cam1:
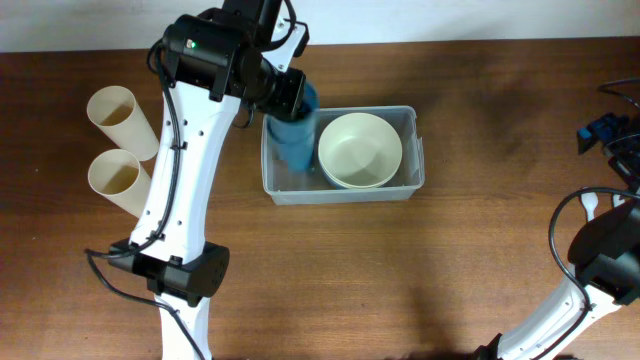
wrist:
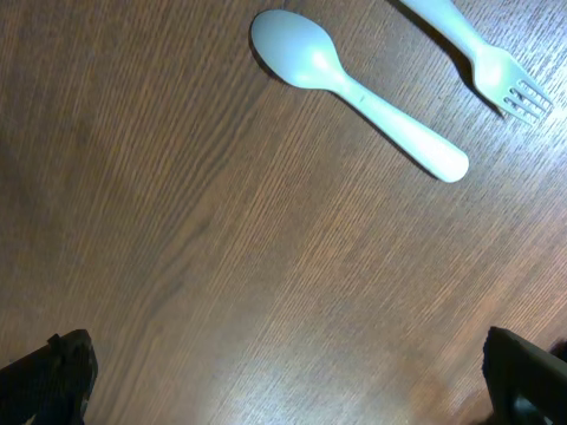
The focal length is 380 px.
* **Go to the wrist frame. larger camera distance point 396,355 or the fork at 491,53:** point 396,355
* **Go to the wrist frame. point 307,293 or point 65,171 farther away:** point 307,293
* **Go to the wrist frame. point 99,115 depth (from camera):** 9 in
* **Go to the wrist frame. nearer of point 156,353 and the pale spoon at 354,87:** the pale spoon at 354,87
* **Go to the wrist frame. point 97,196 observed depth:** 10 in
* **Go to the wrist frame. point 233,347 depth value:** 12 in
